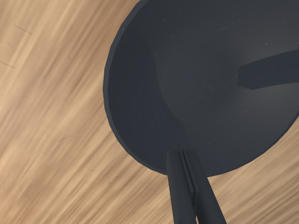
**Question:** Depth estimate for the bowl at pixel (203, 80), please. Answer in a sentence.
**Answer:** It's 15.4 cm away.

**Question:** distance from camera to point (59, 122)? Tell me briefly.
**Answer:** Estimated at 15.8 cm.

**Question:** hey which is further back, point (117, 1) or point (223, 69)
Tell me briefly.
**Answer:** Looks like point (223, 69).

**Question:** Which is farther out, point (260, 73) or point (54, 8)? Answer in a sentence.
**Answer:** That's point (260, 73).

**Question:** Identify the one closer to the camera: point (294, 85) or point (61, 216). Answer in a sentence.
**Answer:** Point (294, 85) is nearer the lens.

